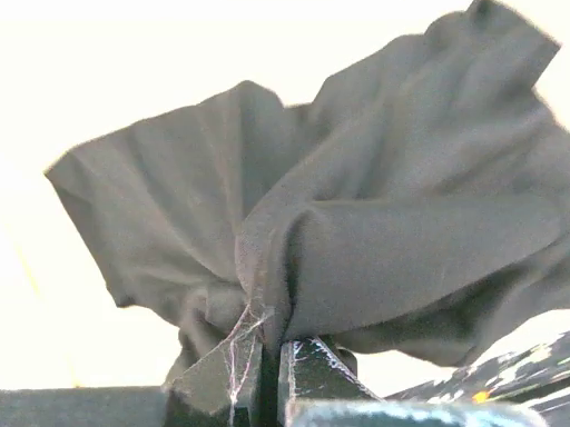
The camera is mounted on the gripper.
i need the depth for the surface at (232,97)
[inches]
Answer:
Roughly 9.6 inches from the viewpoint.
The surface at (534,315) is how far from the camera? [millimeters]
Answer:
The depth is 242 millimeters.
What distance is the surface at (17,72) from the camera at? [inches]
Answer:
Around 10.3 inches.
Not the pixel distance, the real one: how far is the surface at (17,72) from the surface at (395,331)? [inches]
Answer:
About 10.2 inches.
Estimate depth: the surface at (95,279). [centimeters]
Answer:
About 28.4 centimeters from the camera.
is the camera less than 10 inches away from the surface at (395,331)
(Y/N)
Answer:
Y
